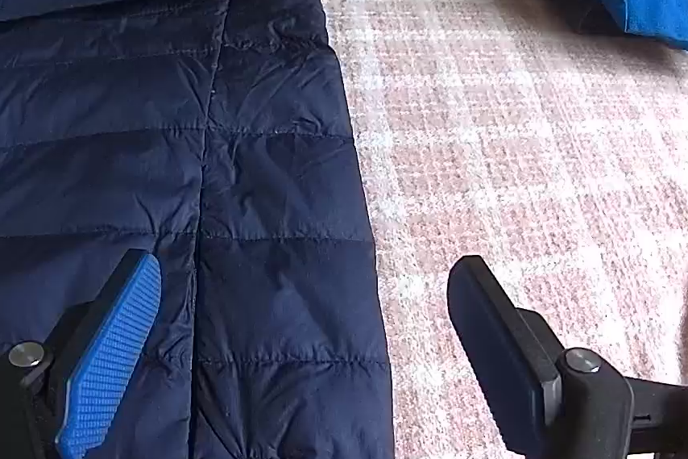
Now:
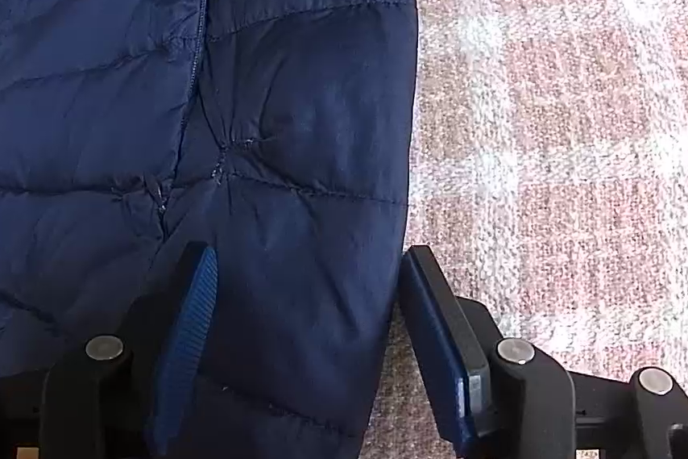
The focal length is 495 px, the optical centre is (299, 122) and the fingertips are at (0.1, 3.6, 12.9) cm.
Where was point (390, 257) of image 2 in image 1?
out of view
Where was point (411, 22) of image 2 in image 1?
[388, 376]
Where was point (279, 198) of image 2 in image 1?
out of view
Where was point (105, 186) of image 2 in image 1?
out of view
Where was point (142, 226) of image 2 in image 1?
out of view
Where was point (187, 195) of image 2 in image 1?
out of view
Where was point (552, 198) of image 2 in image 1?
out of view
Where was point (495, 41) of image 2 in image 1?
[437, 381]
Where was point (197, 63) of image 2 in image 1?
[192, 380]
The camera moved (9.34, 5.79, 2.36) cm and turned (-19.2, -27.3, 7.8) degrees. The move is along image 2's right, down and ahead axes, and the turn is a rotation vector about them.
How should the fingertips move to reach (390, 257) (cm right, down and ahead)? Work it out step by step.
Same point in image 1: out of view, so can't triangulate
Depth ≈ 11.2 cm
Right of the camera ≈ 2.1 cm
Down from the camera ≈ 3.2 cm
From the fingertips = (right, down, depth) - fingertips = (2.1, 3.2, 11.2) - (0.1, 3.6, 12.9) = (2.0, -0.4, -1.7) cm
Between the fingers? maybe
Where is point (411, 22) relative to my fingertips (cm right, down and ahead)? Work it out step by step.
Same point in image 1: (388, 376)
Lens distortion: noticeable, but triangulation still works here
Corrected for the turn = (388, 376) rotated by (19.2, 27.3, -7.8) degrees = (680, 191)
Parallax in x = 680 - 411 = 269 px
Pixels from centre = 680 - 299 = 381 px
Depth = (focal length · move right - pixels from centre · move ahead) / parallax = (495 · 9.34 - 381 · 2.36) / 269 = (4623.3 - 899.16) / 269 = 3724.14 / 269 = 13.8 cm
Right of the camera = (x - centre x) · depth / focal length = (411 - 299) · 13.8 / 495 = 3.1 cm
Down from the camera = (y - centre y) · depth / focal length = (22 - 122) · 13.8 / 495 = -2.8 cm
From the fingertips = (right, down, depth) - fingertips = (3.1, -2.8, 13.8) - (0.1, 3.6, 12.9) = (3.0, -6.4, 0.9) cm
Between the fingers? no
